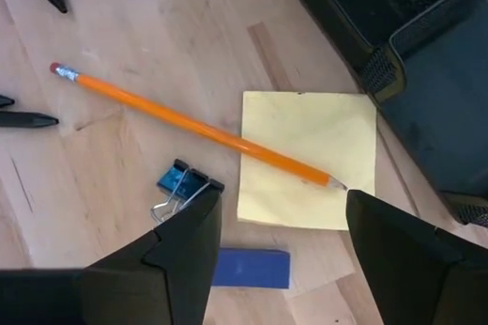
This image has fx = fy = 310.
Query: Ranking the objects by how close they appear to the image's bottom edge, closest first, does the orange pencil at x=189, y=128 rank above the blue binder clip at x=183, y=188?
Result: No.
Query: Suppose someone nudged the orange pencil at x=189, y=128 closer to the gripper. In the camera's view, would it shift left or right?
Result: Right.
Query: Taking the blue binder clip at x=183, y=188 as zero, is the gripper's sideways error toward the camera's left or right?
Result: Right.
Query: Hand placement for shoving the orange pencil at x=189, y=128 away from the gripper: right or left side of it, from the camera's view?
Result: Right.
